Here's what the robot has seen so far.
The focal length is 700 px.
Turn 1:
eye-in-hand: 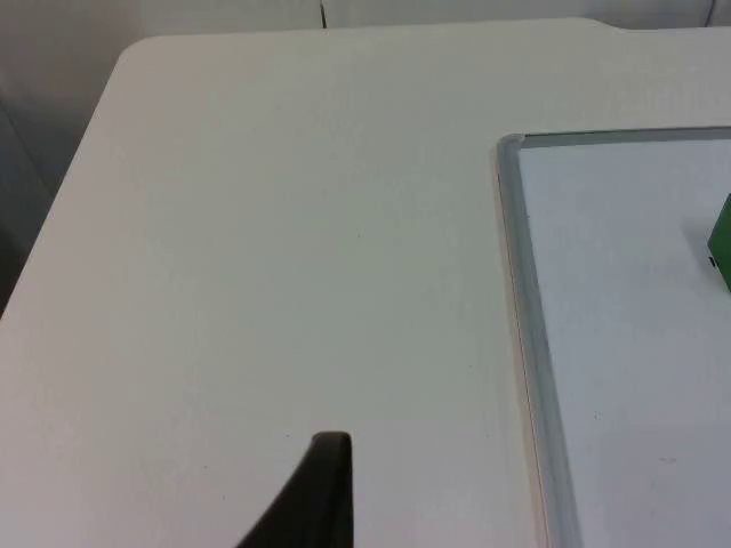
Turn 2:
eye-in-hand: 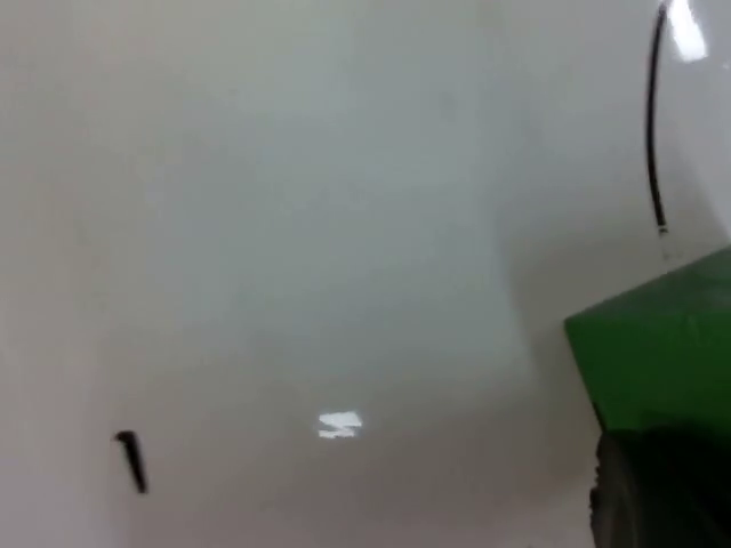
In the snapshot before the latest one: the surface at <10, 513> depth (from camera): 15.9 inches
